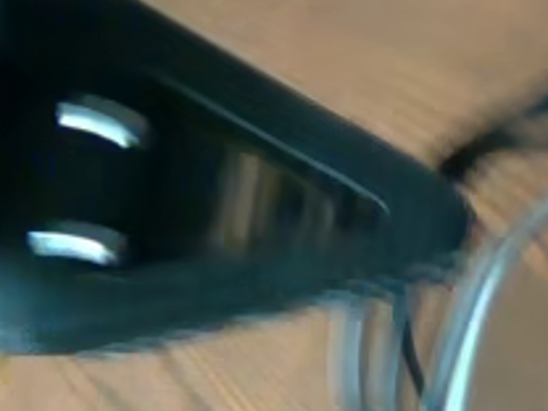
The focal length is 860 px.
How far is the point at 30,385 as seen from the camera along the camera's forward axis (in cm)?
80.6

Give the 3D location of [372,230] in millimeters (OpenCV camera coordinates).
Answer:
(18, 4, 150)

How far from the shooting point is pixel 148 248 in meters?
0.154

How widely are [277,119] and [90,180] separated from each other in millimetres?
32

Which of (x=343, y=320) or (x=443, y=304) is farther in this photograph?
(x=343, y=320)

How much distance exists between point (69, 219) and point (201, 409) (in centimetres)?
47.6

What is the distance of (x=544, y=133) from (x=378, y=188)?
333mm

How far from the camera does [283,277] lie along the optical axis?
0.492ft

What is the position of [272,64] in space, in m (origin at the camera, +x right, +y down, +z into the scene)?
(0.003, -0.108, 0.694)

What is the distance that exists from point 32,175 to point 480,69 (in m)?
0.405

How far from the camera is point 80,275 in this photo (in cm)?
14.9

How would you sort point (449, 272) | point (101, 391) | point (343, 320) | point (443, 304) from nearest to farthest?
point (449, 272)
point (443, 304)
point (343, 320)
point (101, 391)

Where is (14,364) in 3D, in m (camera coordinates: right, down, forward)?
(-0.231, 0.149, 0.847)

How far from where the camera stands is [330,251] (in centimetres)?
15.0

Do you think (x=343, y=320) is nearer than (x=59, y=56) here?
No

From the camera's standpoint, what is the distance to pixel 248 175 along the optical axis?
0.156m

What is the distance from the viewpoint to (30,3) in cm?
15.3

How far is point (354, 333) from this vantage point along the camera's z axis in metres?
0.515

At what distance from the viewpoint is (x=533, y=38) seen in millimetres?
487

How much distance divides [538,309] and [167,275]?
1.014 feet

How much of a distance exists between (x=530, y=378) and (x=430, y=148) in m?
0.170

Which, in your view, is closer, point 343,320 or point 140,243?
point 140,243

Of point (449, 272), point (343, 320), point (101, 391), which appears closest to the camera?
point (449, 272)
